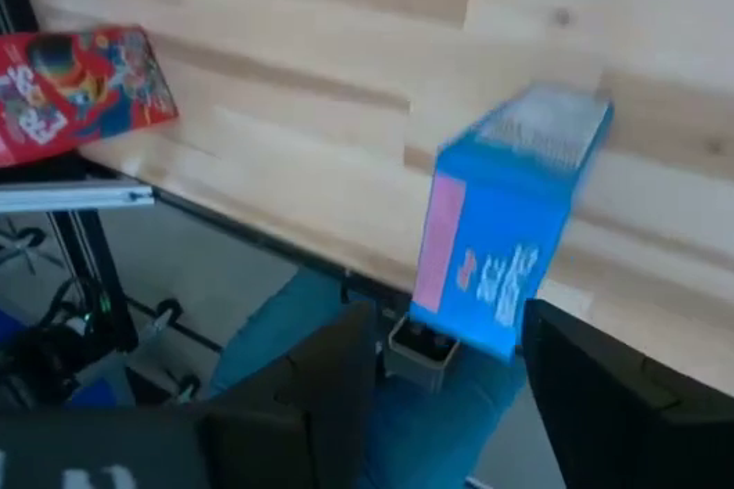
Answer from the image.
Query: If the camera had to dodge the blue box near x=510, y=168, which way should it dodge, left or right?
Result: left
Query: Left or right: which direction should I push the blue box near x=510, y=168 to close its gap with the photo's centre line?
Result: left
